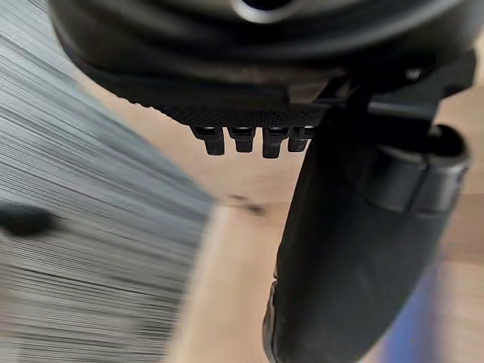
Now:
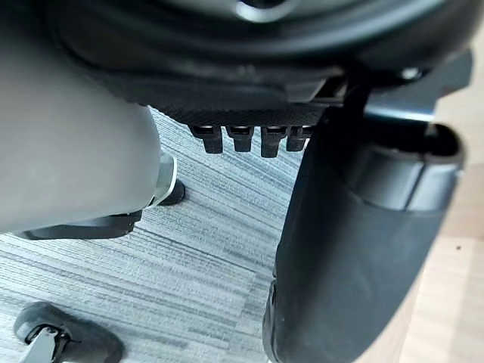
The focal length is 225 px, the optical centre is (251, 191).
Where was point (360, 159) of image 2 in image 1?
on the gripper
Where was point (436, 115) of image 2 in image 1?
[243, 168]
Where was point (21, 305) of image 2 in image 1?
out of view
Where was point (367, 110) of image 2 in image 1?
moved
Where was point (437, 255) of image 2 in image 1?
hidden
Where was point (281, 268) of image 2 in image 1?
on the gripper
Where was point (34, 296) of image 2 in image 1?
out of view
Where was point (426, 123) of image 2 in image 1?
on the gripper
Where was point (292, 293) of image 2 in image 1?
on the gripper
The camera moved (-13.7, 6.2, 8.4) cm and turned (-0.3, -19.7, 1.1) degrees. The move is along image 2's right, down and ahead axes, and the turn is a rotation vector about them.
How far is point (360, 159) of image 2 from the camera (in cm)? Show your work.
Same point in image 1: it moves with the camera, so can't triangulate
Estimated depth ≈ 4.6 cm
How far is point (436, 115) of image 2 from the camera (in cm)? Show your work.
Same point in image 1: (243, 168)
Lens distortion: small
With the camera's turn undone = (243, 168) rotated by (0.3, 19.7, -1.1) degrees = (322, 165)
Shift in x = 322 - 436 = -114 px
Pixels from centre = 322 - 251 = 71 px
Depth = (focal length · move right - pixels from centre · move ahead) / shift = (225 · (-13.7) - 71 · 8.4) / (-114) = (-3082.5 - 596.4) / (-114) = -3678.9 / (-114) = 32.3 cm
